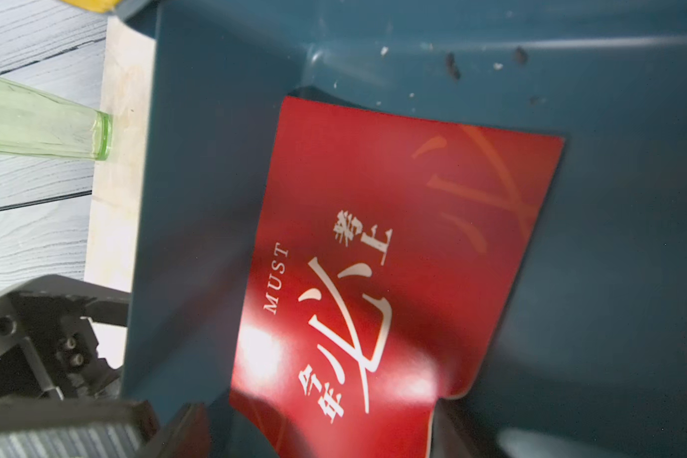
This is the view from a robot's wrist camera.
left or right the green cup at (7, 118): left
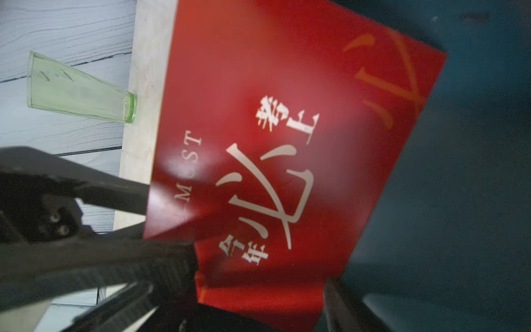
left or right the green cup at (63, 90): left
